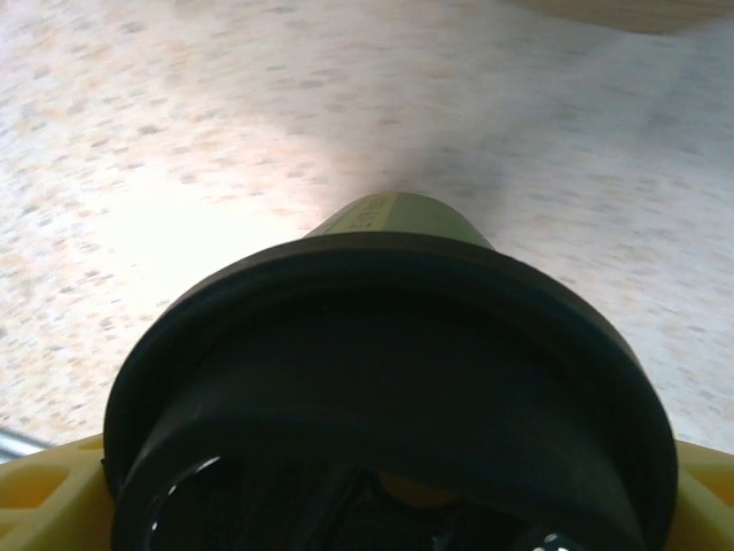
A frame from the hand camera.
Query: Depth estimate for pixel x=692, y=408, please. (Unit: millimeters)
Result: 202
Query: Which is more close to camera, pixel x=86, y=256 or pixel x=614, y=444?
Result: pixel x=614, y=444
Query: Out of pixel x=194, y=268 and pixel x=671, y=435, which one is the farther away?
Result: pixel x=194, y=268
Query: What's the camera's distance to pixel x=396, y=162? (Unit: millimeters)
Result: 176
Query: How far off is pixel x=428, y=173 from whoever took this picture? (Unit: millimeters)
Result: 177
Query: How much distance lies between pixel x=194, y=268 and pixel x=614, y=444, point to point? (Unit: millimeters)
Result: 181
